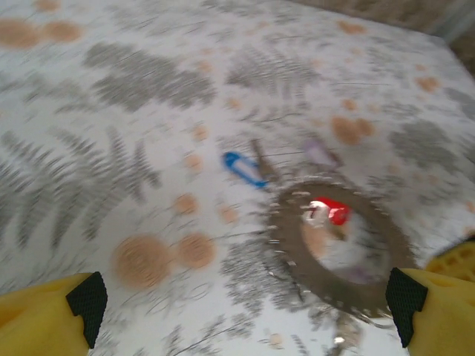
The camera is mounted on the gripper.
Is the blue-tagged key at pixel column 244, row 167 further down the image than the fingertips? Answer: No
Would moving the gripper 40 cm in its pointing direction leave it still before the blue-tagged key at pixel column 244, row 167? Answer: No
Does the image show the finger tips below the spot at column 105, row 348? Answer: No
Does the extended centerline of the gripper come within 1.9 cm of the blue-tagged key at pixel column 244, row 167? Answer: No
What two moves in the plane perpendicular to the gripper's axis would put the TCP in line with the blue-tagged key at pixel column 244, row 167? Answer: Right by 0.2 cm; down by 4.3 cm
